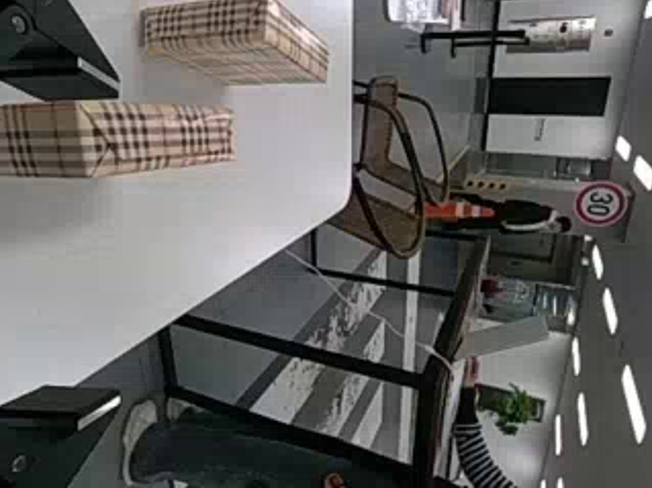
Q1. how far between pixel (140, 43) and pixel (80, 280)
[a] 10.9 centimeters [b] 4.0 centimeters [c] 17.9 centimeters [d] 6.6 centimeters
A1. c

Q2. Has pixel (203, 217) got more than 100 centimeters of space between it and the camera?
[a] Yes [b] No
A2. b

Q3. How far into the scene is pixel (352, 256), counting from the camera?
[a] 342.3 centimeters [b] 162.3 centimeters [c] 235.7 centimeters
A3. a

